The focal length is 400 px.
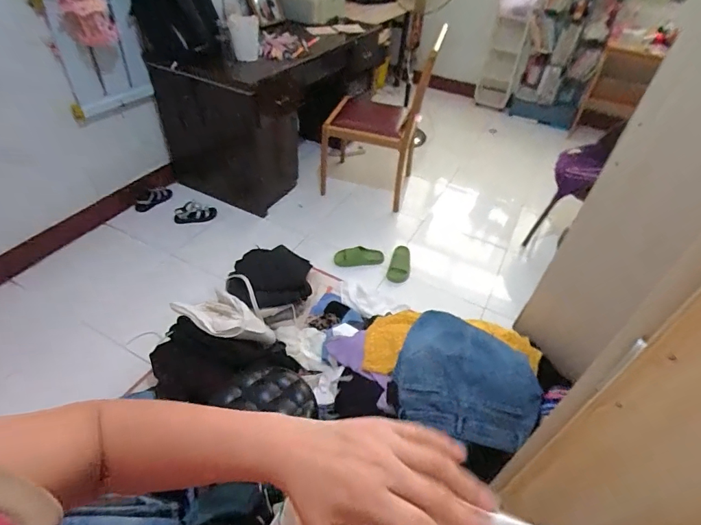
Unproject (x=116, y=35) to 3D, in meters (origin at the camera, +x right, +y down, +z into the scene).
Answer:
(-0.917, -0.887, 1.551)

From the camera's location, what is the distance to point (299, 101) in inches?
86.67

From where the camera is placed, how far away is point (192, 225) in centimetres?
203.0

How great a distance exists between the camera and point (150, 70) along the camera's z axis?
182.4 centimetres

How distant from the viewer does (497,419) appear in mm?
1104

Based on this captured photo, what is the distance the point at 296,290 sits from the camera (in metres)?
1.625

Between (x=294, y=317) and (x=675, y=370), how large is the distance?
1358 millimetres

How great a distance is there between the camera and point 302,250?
2.048 metres

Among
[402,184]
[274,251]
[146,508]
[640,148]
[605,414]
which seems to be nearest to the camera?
[605,414]

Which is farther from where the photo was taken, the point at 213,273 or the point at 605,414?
the point at 213,273

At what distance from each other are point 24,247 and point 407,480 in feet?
7.448

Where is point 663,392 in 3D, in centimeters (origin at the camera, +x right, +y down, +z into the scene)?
(31.9, 13.3, 40.4)

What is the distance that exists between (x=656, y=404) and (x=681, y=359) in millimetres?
69

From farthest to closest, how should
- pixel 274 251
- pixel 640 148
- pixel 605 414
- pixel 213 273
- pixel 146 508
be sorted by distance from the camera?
1. pixel 213 273
2. pixel 274 251
3. pixel 146 508
4. pixel 640 148
5. pixel 605 414

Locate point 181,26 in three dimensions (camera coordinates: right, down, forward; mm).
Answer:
(-727, -1016, 1703)

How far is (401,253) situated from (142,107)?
1444mm

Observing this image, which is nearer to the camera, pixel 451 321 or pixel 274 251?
pixel 451 321

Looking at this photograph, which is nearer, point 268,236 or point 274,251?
point 274,251

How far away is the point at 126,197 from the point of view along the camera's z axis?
2.176 metres

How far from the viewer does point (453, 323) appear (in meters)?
1.227

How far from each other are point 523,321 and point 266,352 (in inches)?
35.21

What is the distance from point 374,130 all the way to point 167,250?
126.9 cm

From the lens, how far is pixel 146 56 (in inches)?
69.02
